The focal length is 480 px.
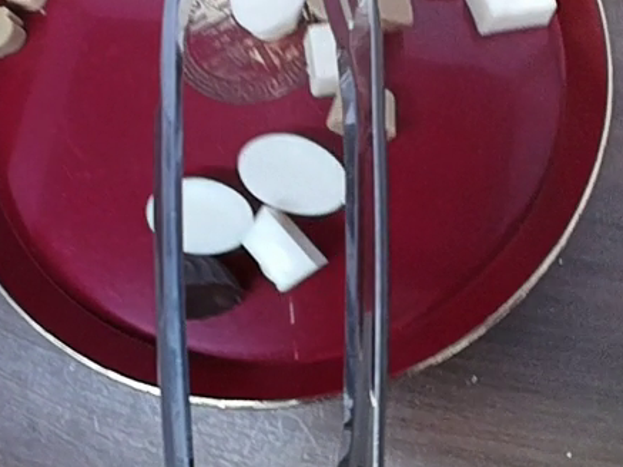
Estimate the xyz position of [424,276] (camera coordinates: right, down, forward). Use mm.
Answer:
(44, 17, 184)

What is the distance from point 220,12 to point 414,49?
0.278 ft

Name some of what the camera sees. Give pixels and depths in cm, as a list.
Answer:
- plate (84, 135): 19.4 cm

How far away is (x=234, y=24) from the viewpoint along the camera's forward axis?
7.59 inches

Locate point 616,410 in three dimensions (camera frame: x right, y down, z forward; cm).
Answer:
(13.9, 7.9, 17.9)

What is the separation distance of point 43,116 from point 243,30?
0.330ft

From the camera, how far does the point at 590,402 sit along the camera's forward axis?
180mm

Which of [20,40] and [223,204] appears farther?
[20,40]

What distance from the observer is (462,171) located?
18.6 cm

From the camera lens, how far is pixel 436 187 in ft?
0.61

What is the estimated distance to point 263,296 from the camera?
0.612ft

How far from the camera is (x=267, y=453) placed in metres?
0.19

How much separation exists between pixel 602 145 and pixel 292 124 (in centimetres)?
12.2

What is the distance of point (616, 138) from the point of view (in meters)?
0.19

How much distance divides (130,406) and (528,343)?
0.17 m

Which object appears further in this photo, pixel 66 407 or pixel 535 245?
pixel 66 407

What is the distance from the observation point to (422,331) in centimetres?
17.6
